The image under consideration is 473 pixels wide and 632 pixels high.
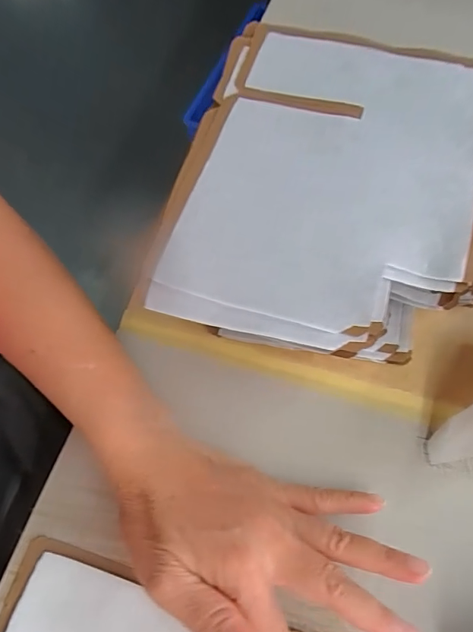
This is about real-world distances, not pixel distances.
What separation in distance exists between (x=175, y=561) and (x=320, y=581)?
0.245 ft

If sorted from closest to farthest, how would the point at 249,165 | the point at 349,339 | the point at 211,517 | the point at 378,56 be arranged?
the point at 211,517
the point at 349,339
the point at 249,165
the point at 378,56

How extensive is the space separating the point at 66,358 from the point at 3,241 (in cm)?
8.8

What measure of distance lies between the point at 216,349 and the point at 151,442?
9.2 cm

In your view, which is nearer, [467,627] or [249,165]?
[467,627]

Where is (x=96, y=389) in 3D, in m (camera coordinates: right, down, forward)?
(-0.081, 0.043, 0.247)

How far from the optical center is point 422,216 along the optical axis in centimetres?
28.4

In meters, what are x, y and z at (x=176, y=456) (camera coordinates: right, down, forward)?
(-0.034, 0.080, 0.238)

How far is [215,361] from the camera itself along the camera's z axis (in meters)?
0.30

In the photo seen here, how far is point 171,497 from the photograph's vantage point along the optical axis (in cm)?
21.9

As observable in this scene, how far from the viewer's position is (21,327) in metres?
0.25

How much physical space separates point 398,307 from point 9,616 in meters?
0.31

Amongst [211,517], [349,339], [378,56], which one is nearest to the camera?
[211,517]

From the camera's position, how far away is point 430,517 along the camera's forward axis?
0.25 meters

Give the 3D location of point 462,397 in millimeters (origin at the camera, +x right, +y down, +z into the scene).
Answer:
(154, 57, 287)

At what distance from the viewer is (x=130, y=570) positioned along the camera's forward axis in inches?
9.72

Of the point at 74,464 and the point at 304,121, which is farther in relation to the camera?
the point at 304,121

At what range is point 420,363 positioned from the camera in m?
0.30

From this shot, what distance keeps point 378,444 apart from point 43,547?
220mm

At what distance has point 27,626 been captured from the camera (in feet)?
0.77

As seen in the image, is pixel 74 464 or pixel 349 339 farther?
pixel 74 464

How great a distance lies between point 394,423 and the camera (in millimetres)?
279

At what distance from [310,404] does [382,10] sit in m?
0.58
